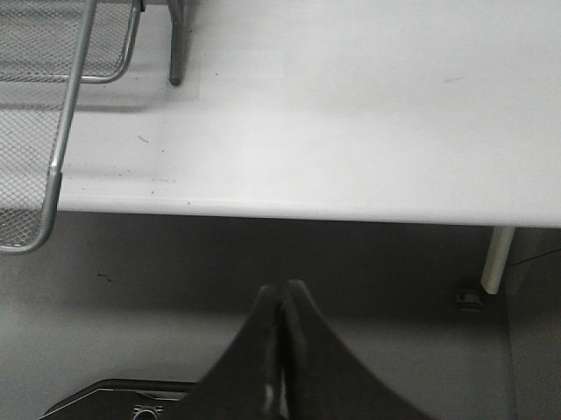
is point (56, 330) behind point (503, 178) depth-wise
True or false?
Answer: True.
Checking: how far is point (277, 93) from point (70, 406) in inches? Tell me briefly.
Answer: Approximately 33.9 inches.
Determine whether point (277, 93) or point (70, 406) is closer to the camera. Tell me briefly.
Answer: Point (277, 93) sits closer.
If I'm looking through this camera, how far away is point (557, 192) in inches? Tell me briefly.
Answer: Somewhere near 13.5 inches.
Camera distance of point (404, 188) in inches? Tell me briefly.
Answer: It's about 13.7 inches away.
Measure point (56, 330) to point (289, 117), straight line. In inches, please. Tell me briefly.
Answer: 39.3 inches or so.
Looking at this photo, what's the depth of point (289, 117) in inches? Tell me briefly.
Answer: The camera is 14.6 inches from point (289, 117).
